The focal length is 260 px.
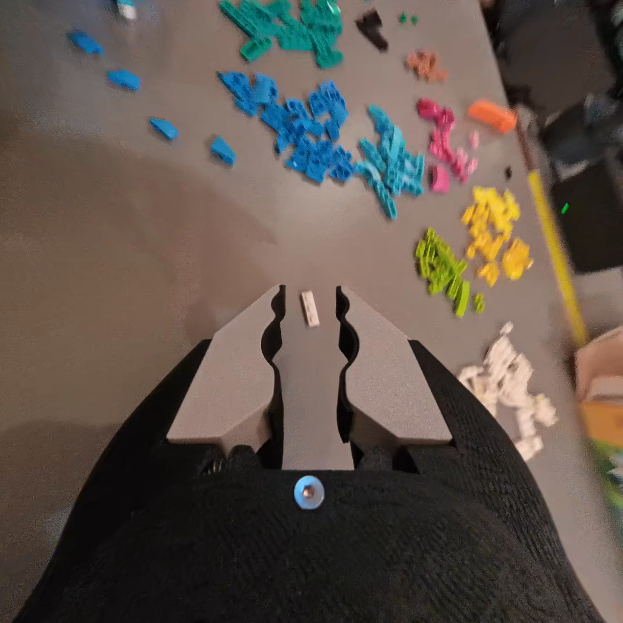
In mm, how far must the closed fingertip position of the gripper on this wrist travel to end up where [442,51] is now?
384

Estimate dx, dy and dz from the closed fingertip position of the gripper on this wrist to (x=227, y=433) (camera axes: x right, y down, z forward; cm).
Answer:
(-2.0, 4.4, -8.9)

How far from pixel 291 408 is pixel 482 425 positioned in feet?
0.40

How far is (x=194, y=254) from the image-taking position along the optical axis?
165 millimetres

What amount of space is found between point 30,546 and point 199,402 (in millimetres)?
128

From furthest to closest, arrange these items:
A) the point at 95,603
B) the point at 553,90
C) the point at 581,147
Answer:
1. the point at 553,90
2. the point at 581,147
3. the point at 95,603

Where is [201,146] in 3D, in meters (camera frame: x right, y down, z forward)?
(-0.076, -0.113, 0.180)

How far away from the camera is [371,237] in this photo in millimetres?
222

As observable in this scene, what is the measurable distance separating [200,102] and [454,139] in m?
0.27

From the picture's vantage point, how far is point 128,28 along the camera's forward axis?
175 millimetres

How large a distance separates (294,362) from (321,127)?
0.637 feet

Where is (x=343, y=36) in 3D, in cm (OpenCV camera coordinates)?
(3.1, -27.0, 25.7)

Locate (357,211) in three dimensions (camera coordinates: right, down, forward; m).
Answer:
(0.039, -0.085, 0.222)

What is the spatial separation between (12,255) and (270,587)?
184 mm

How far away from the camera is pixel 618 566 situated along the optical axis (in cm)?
25.6

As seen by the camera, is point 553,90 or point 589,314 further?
point 553,90

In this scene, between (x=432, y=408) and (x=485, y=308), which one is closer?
(x=432, y=408)

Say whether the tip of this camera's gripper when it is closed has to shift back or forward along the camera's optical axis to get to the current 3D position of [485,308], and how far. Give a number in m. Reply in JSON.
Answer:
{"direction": "forward", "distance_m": 0.106}

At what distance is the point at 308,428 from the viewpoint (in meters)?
0.17

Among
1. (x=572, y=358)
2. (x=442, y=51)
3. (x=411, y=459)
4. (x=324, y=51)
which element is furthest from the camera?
(x=442, y=51)

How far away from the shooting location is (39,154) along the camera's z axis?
0.470 feet

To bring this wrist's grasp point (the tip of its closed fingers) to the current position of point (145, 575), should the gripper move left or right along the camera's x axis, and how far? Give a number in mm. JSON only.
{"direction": "left", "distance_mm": 25}

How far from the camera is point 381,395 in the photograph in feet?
0.24

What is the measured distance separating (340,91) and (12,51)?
0.734 feet

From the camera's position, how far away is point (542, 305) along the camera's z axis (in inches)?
11.69

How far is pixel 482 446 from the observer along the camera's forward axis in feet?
0.20

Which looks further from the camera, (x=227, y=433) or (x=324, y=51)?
(x=324, y=51)
